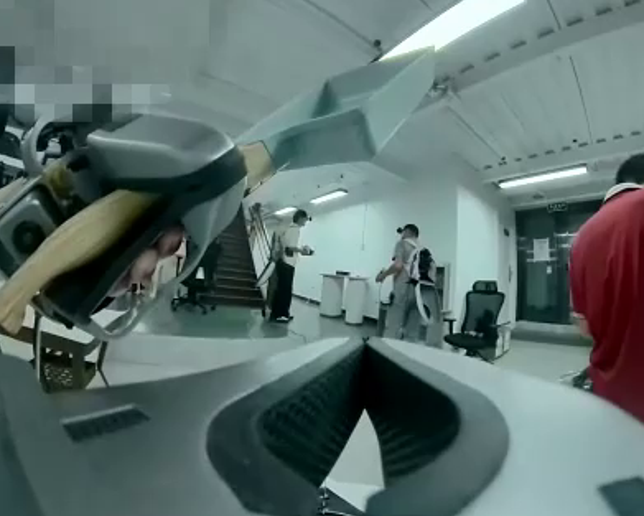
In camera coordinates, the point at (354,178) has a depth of 427.5 cm.
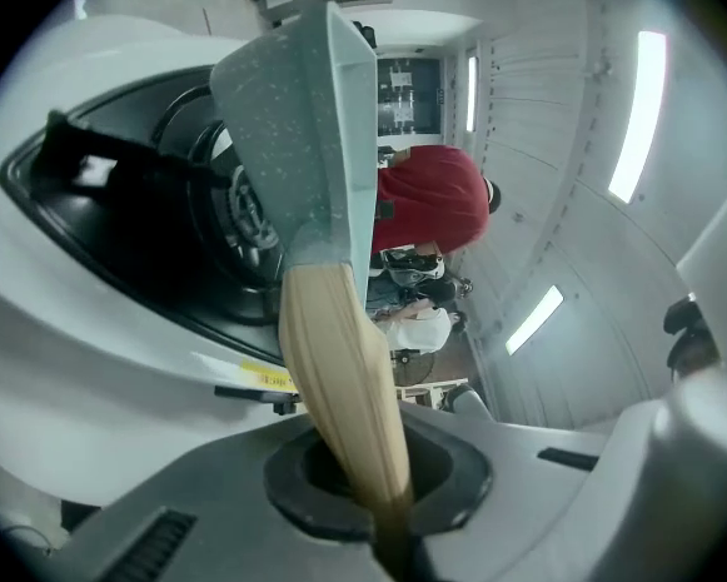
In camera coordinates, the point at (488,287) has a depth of 297.6 cm.
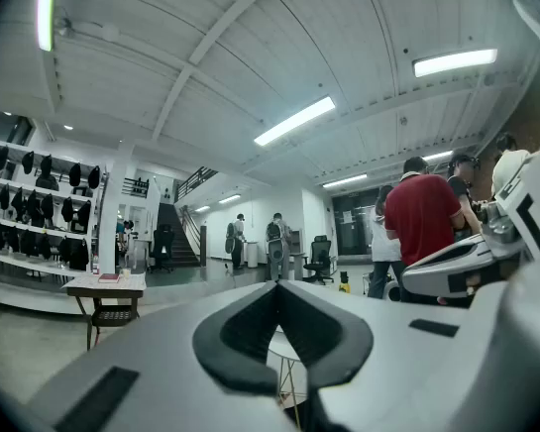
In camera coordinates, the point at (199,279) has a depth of 259.6 cm.
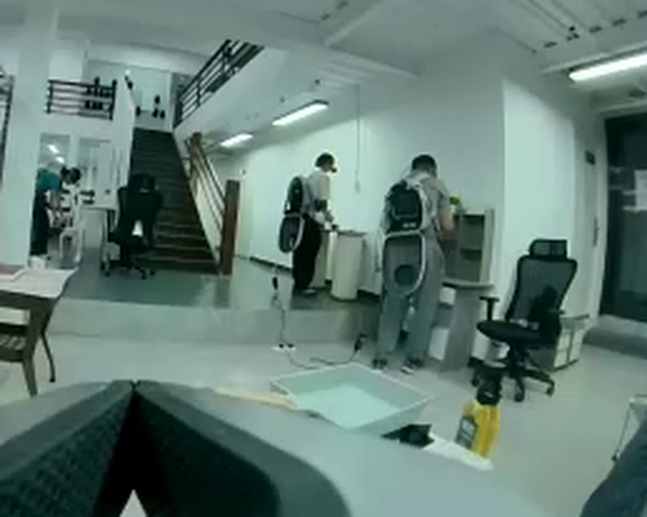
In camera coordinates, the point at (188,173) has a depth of 501.6 cm.
